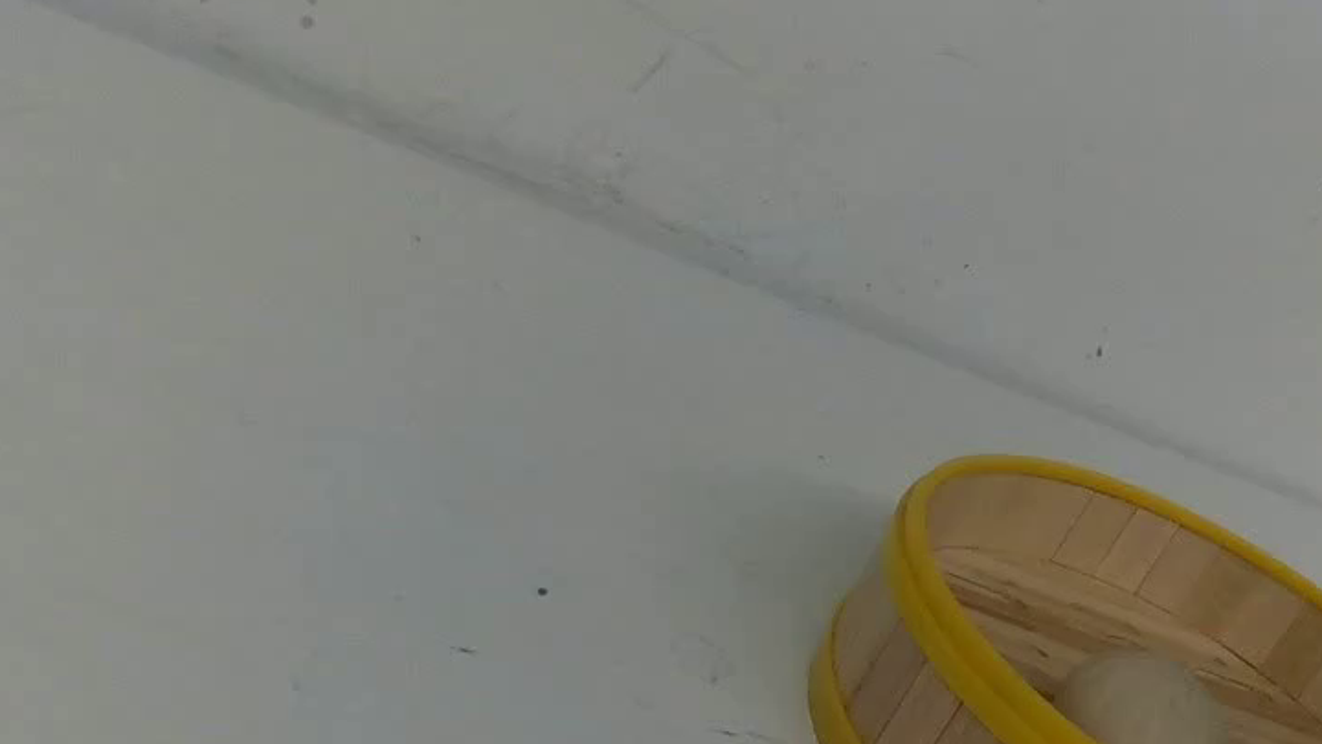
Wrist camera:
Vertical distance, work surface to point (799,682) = 0.0 inches
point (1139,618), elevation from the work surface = 1.0 inches
